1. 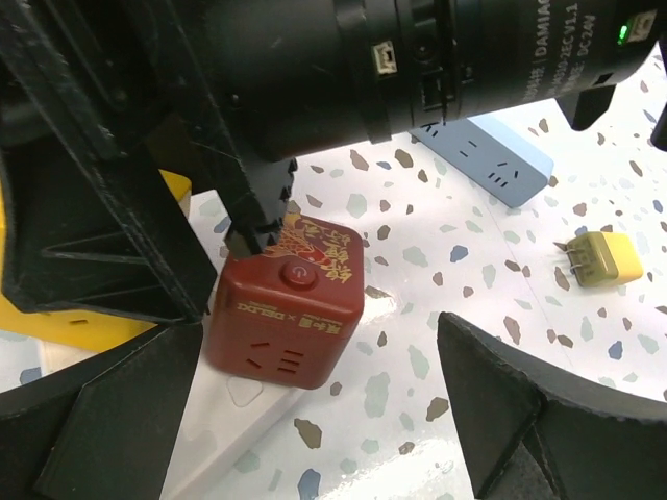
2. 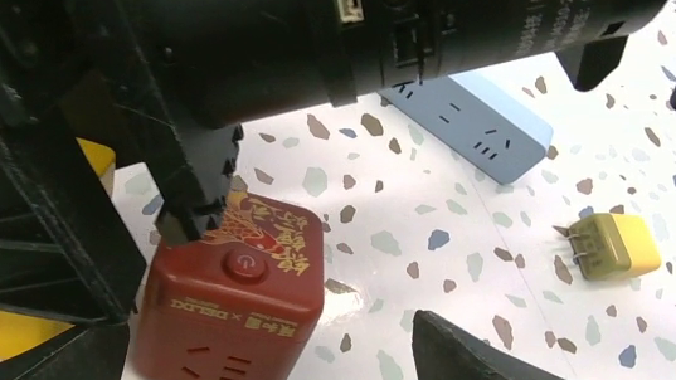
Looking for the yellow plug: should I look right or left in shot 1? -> right
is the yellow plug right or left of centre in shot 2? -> right
